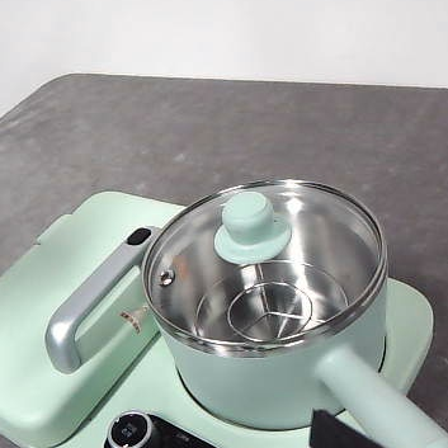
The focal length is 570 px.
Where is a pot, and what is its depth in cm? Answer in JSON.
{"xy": [265, 276], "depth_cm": 40.7}
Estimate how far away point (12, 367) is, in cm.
45.1
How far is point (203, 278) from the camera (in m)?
0.41
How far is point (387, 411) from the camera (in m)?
0.30
